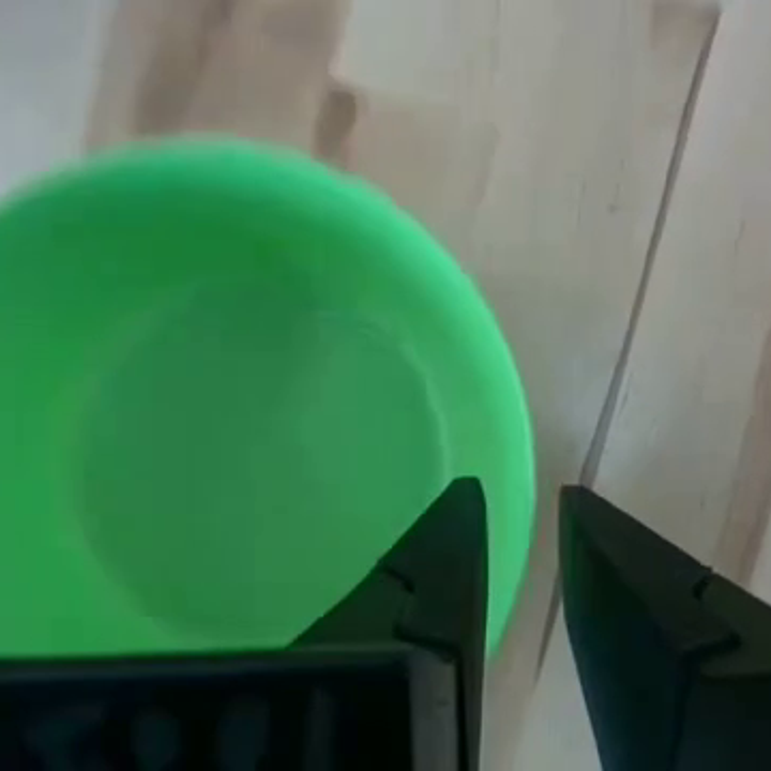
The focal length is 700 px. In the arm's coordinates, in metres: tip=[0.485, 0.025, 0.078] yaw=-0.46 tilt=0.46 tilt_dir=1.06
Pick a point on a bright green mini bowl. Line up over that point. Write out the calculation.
Bright green mini bowl: at (191, 384)
Spot straight below the gripper: (505, 498)
Error right in the picture ≈ -0.074 m
Error up in the picture ≈ 0.027 m
Picture right, in the arm's axes = (cos(yaw), sin(yaw)) = (cos(-0.46), sin(-0.46)) = (0.896, -0.444)
Picture up, in the arm's axes = (-sin(yaw), cos(yaw)) = (0.444, 0.896)
Move = error right × picture right + error up × picture up = -0.074 × (0.896, -0.444) + 0.027 × (0.444, 0.896) = (-0.054, 0.057) m
Target = tip + move = (0.485, 0.025) + (-0.054, 0.057) = (0.431, 0.082) m
Length of the move = √((-0.054)² + 0.057²) = 0.079 m
Lined up to begin with (within 0.02 m)? 0.079 ≥ 0.02, so no
